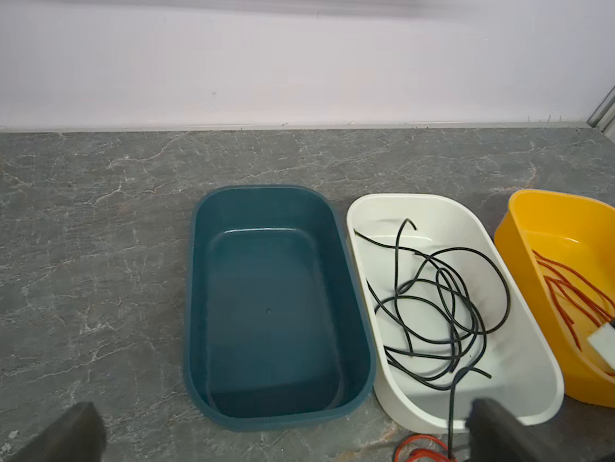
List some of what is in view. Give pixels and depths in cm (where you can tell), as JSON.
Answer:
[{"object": "blue bin", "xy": [274, 414]}, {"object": "white bin", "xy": [540, 392], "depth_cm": 35.3}]

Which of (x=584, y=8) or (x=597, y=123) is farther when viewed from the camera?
(x=597, y=123)

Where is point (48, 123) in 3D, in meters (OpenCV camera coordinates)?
(-0.423, -0.163, 0.556)

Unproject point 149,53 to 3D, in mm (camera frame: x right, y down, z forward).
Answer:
(-238, -249, 522)

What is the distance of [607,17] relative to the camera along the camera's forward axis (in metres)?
0.657

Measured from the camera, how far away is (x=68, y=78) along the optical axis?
0.517 metres

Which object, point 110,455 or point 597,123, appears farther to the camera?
point 597,123

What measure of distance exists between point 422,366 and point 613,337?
6.25 inches

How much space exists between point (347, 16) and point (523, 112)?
0.435 metres

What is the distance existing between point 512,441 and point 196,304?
0.312m

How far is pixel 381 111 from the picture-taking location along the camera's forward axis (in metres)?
0.688

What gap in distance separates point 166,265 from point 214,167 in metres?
0.173

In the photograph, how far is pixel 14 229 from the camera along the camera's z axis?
0.419m

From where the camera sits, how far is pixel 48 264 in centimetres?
39.9

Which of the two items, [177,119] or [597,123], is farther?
[597,123]

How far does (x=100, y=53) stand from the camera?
1.656ft

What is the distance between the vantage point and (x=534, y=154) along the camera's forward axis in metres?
0.687

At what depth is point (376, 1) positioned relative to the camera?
1.811ft
